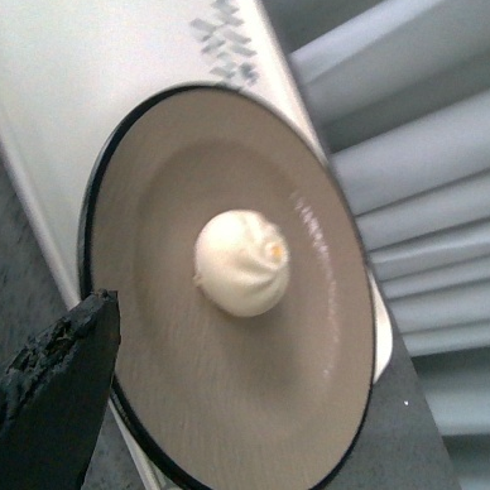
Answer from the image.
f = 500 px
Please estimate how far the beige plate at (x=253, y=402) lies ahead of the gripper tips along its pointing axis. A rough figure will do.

about 9 centimetres

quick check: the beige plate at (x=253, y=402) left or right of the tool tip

left

